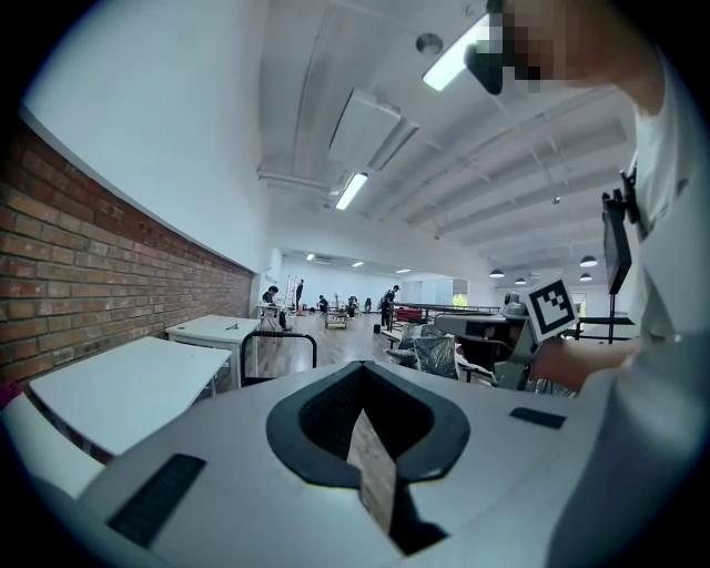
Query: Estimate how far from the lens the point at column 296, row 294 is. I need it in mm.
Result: Approximately 5001 millimeters.
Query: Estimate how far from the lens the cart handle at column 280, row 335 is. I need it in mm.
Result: Approximately 1044 millimeters.
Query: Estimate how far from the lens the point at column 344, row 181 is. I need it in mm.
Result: Approximately 2343 millimeters.
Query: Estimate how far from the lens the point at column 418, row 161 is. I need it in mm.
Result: Approximately 2347 millimeters.
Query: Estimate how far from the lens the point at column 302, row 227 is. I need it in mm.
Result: Approximately 3786 millimeters.
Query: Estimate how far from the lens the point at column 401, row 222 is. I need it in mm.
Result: Approximately 4701 millimeters.
